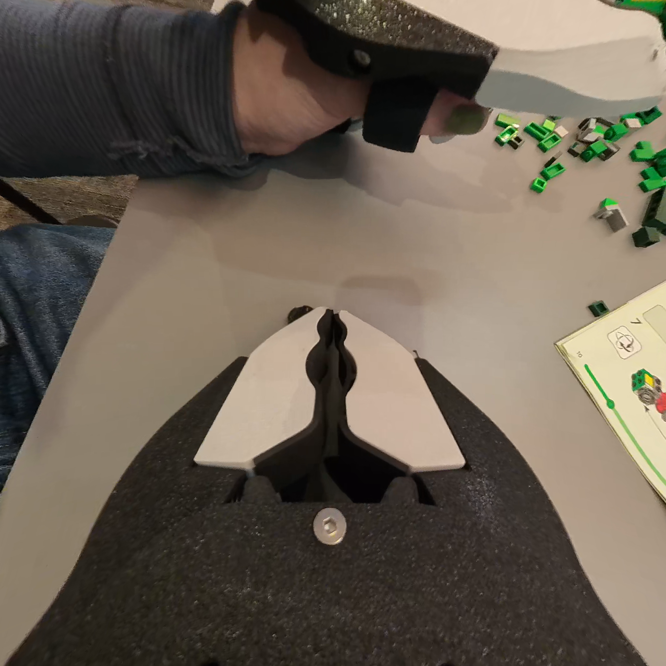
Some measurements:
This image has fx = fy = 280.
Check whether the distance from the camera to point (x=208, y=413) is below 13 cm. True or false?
True
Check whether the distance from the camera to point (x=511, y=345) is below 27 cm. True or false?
True
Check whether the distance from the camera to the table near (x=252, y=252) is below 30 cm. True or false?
True
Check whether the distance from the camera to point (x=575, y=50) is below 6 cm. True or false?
False
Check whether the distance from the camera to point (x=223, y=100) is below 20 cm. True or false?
True
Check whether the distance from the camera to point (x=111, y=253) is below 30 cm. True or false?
True
